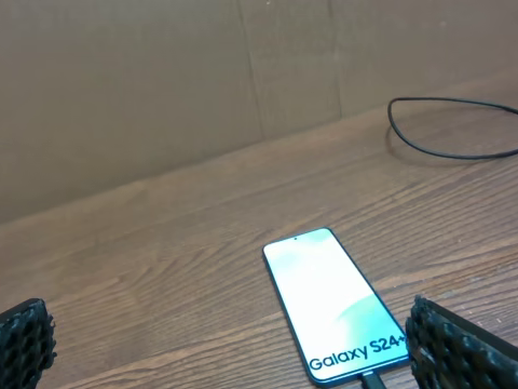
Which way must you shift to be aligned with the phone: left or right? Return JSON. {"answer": "right"}
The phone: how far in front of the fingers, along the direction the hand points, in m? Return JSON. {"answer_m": 0.120}
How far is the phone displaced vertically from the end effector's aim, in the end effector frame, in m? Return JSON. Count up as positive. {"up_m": -0.135}
